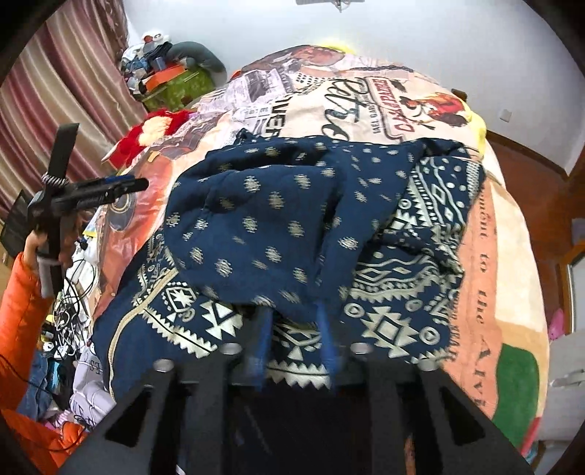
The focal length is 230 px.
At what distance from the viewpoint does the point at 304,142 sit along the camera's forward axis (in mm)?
184

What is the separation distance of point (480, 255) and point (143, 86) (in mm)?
2018

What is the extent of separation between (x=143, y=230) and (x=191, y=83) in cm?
153.3

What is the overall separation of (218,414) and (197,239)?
0.12 meters

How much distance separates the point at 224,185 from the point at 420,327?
0.15 metres

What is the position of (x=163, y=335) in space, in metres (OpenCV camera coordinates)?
(-0.094, 0.064, 0.133)

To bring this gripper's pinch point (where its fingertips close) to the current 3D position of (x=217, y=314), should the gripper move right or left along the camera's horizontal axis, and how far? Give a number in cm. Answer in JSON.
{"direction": "left", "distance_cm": 5.2}

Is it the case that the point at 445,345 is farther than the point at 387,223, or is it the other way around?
the point at 387,223

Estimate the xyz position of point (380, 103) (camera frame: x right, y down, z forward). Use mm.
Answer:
(172, -288, 362)

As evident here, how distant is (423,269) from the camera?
158 millimetres

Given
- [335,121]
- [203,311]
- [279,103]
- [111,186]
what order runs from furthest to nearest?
1. [279,103]
2. [335,121]
3. [111,186]
4. [203,311]

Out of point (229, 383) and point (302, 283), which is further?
point (302, 283)

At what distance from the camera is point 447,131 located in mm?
300

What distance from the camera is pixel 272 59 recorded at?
24.31 inches

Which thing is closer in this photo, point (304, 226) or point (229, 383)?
point (229, 383)

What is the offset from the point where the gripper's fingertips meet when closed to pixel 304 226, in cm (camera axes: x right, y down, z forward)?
(0.5, -5.0, 1.9)

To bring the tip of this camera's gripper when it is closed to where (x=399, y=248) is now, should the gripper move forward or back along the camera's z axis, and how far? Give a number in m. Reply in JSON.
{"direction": "forward", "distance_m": 0.060}

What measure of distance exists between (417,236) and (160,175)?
0.51 meters

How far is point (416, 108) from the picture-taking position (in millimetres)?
358

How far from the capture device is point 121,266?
37.0 cm

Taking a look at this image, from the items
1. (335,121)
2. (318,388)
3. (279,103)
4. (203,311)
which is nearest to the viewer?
(318,388)

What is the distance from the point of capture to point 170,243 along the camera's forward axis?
0.477 ft

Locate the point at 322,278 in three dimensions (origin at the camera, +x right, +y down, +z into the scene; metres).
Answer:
(0.017, 0.020, 0.140)

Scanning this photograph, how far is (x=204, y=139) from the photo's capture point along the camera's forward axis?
48.1 cm

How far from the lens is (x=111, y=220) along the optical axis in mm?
377

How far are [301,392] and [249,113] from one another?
530 millimetres

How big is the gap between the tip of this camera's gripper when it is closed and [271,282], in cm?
2.1
